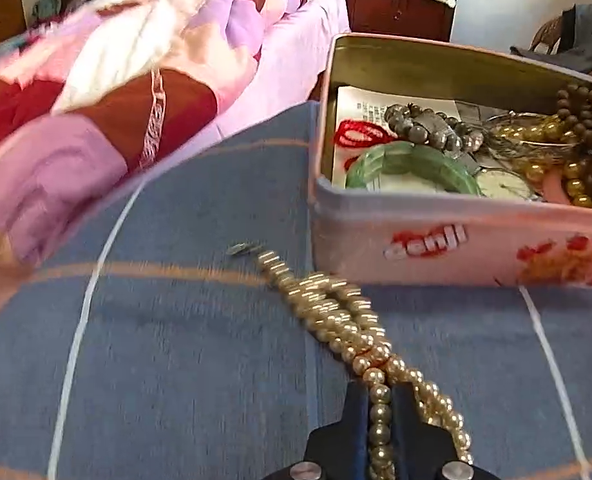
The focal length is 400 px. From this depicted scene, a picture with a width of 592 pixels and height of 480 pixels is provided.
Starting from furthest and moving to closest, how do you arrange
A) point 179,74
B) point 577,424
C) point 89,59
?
point 89,59 > point 179,74 > point 577,424

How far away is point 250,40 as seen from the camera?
0.727m

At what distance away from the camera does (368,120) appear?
232 millimetres

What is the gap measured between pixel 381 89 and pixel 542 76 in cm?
11.3

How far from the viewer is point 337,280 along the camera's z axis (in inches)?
5.98

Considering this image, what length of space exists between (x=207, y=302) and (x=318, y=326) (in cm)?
4.5

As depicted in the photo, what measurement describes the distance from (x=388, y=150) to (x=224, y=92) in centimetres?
47.6

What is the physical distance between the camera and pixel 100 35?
616mm

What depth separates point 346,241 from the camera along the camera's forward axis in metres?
0.140

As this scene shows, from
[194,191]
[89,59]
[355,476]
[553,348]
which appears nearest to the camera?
[355,476]

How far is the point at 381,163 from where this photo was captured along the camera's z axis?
18.8cm

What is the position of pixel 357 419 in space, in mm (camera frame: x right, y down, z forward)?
(15, 46, 94)

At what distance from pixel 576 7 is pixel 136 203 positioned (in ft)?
5.083

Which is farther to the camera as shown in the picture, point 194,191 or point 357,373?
point 194,191

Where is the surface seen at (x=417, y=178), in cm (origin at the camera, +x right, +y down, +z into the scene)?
(5.8, -3.1, 18.6)

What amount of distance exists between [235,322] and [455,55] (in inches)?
8.27

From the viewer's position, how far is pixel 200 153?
221mm

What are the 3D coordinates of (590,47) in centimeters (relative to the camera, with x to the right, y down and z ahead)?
(94.4, -71.5, 96.5)

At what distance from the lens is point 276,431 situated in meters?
0.117

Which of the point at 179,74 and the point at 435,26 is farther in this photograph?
the point at 435,26

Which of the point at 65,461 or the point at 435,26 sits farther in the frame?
the point at 435,26

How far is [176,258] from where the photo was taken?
0.165m

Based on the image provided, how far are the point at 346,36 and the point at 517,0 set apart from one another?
2334 mm
